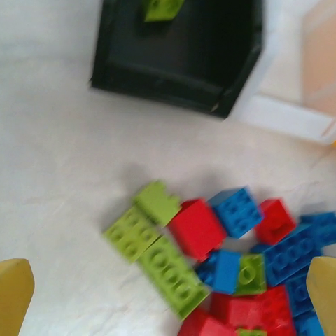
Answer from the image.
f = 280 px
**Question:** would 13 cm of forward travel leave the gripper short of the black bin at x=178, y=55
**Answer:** yes

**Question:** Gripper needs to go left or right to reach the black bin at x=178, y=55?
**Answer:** right

